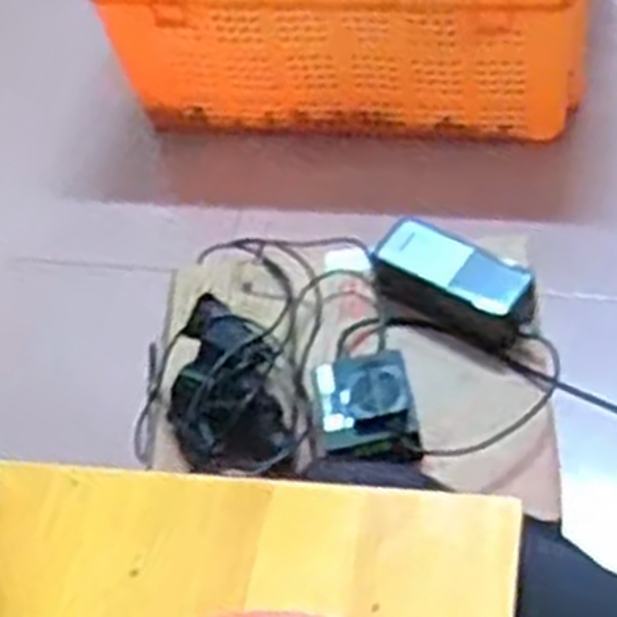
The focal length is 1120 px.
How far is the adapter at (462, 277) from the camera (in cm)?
91.8
